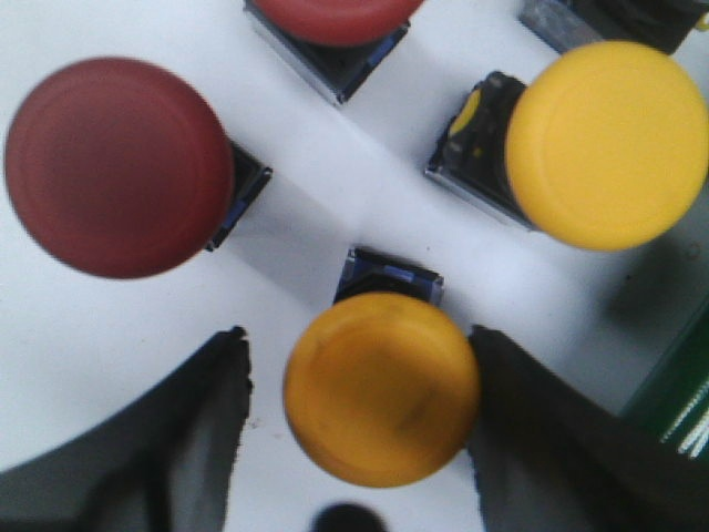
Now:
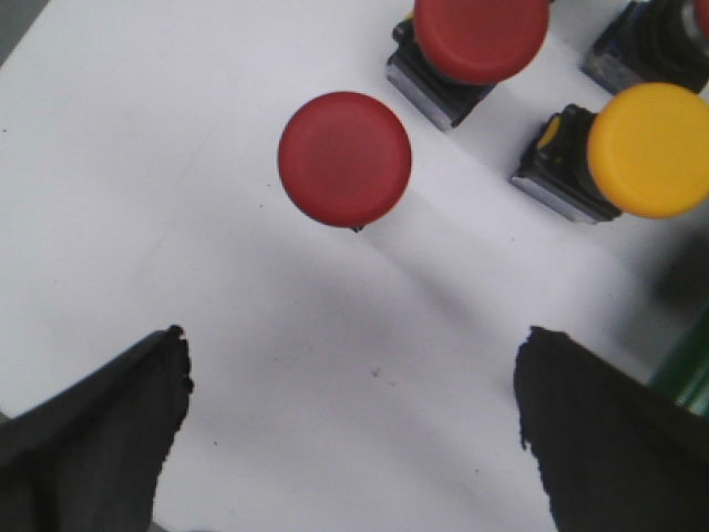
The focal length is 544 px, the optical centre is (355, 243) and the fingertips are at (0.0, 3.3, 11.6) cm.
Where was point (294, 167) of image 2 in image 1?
[26, 190]
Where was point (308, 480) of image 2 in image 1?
out of view
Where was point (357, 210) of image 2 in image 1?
[142, 251]
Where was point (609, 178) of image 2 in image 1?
[537, 194]
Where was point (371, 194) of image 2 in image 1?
[164, 226]
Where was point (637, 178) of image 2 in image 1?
[578, 196]
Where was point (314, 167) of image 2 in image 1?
[59, 191]
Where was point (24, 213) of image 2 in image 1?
out of view
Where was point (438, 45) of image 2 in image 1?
out of view
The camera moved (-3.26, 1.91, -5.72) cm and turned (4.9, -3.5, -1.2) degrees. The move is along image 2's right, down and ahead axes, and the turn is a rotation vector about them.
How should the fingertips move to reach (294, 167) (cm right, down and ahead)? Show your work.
In image 1: (26, 190)
Lens distortion: small
Corrected for the turn = (26, 190) rotated by (-4.9, 3.5, 1.2) degrees = (72, 231)
Shift in x = 72 - 294 = -222 px
Pixels from centre = 72 - 355 = -283 px
Depth = (focal length * move right - pixels from centre * move ahead) / shift = (544 * (-3.26) - (-283) * (-5.72)) / (-222) = (-1773.44 - 1618.76) / (-222) = -3392.2 / (-222) = 15.3 cm
Right of the camera = (x - centre x) * depth / focal length = (294 - 355) * 15.3 / 544 = -1.7 cm
Down from the camera = (y - centre y) * depth / focal length = (167 - 243) * 15.3 / 544 = -2.1 cm
Offset = (right, down, depth) - fingertips = (-1.7, -2.1, 15.3) - (0.0, 3.3, 11.6) = (-1.7, -5.4, 3.7) cm
Is that point where the fingertips would close? no
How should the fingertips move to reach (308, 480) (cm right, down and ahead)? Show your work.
In image 1: out of view, so can't triangulate
Depth: about 23.5 cm
Right of the camera = (x - centre x) * depth / focal length = (308 - 355) * 23.5 / 544 = -2.0 cm
Down from the camera = (y - centre y) * depth / focal length = (480 - 243) * 23.5 / 544 = 10.2 cm
Offset = (right, down, depth) - fingertips = (-2.0, 10.2, 23.5) - (0.0, 3.3, 11.6) = (-2.0, 6.9, 11.9) cm
Is that point where the fingertips would close? no
